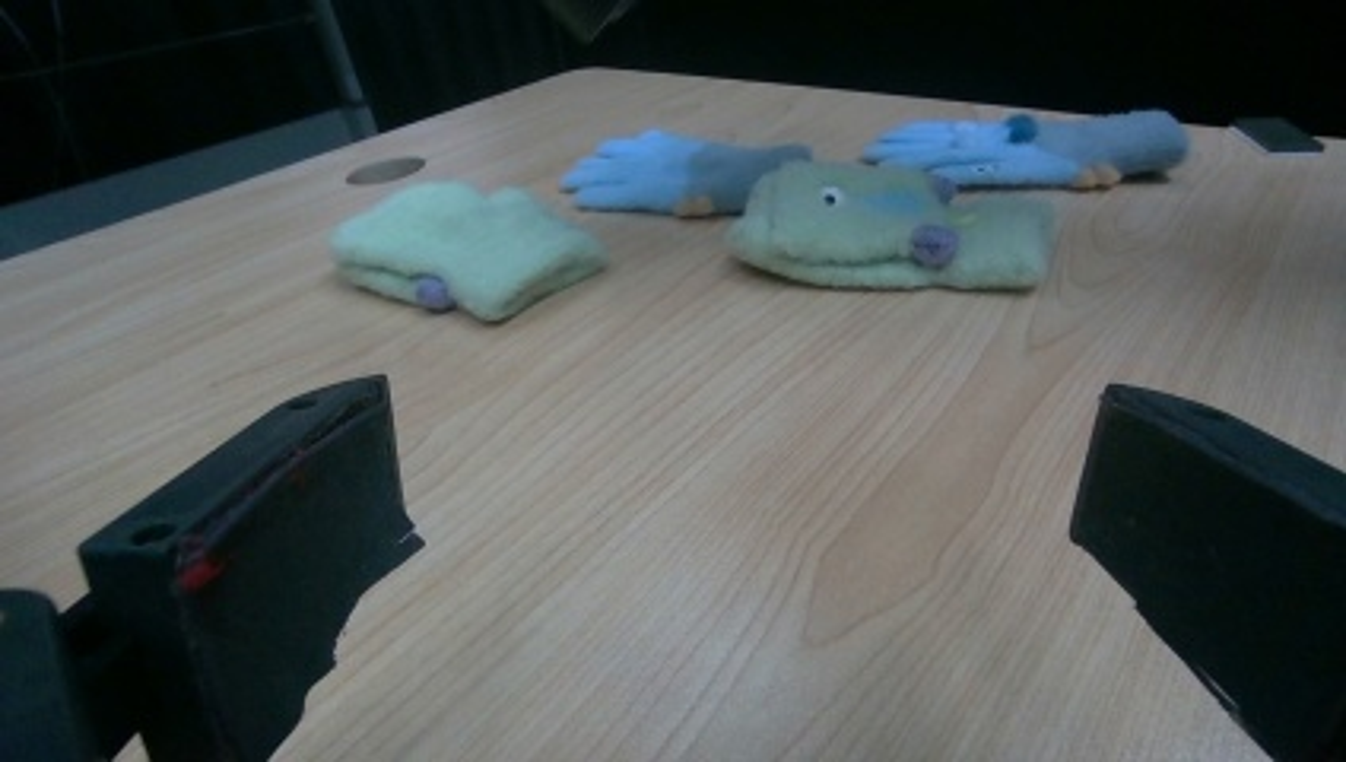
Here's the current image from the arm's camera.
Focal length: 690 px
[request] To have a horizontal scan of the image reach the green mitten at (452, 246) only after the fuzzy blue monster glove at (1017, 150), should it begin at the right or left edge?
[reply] right
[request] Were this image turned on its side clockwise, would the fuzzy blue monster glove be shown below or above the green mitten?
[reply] below
